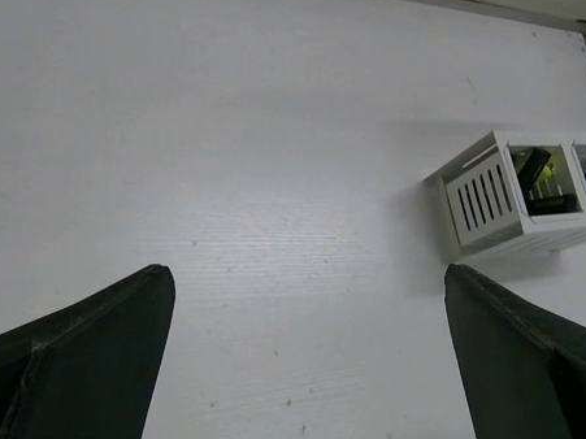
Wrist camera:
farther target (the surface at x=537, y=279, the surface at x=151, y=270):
the surface at x=537, y=279
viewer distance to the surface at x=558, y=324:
9 centimetres
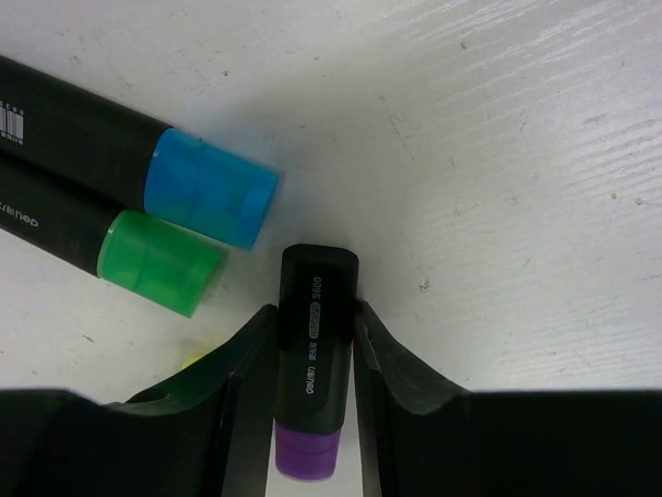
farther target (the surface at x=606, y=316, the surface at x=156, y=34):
the surface at x=606, y=316
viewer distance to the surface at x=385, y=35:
11 centimetres
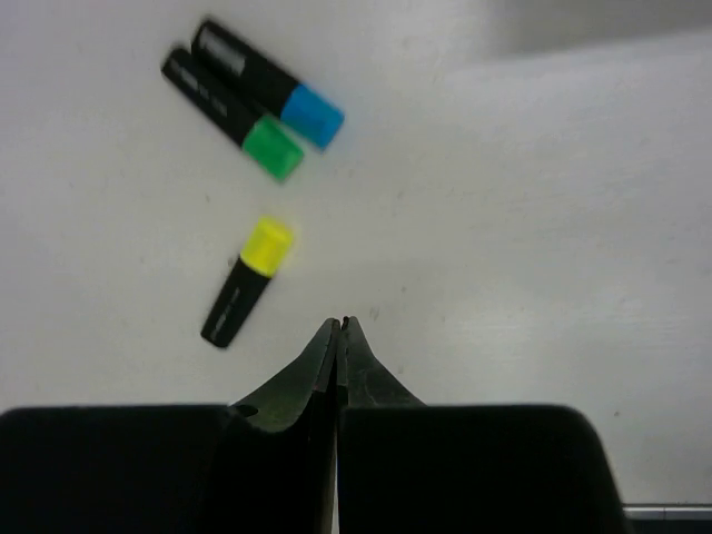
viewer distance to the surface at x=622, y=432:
30 centimetres
